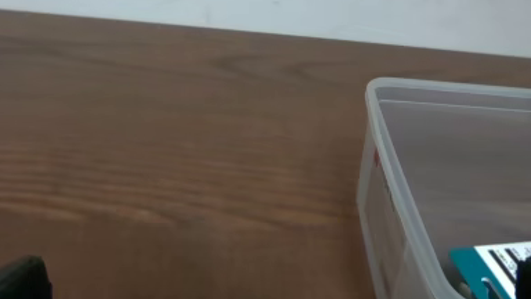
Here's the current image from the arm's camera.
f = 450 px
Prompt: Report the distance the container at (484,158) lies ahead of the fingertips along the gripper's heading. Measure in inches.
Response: Ignoring sideways offset, the container at (484,158) is ahead of the fingertips along the approach axis by 9.3 in.

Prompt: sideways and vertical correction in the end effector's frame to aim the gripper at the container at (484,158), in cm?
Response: The in-plane displacement from the gripper axis to the container at (484,158) amounts to 15.0 cm to the right and 11.4 cm down.

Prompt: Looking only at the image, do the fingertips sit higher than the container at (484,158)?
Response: No.

